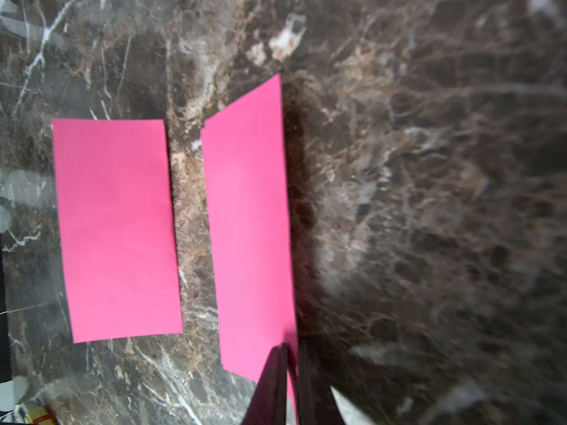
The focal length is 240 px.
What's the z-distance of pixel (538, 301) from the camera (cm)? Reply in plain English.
The distance from the camera to pixel (538, 301) is 6.0 cm.
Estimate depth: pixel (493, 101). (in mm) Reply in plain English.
Pixel (493, 101) appears at a camera distance of 64 mm.
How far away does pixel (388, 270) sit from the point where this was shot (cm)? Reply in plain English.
From the lens, pixel (388, 270) is about 8.0 cm away.
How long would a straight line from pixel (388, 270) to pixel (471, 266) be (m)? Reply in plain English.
The distance from pixel (388, 270) to pixel (471, 266) is 0.023 m.
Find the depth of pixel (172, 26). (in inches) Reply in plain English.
In camera coordinates, pixel (172, 26) has a depth of 5.4 in.
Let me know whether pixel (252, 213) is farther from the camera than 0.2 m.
Nope
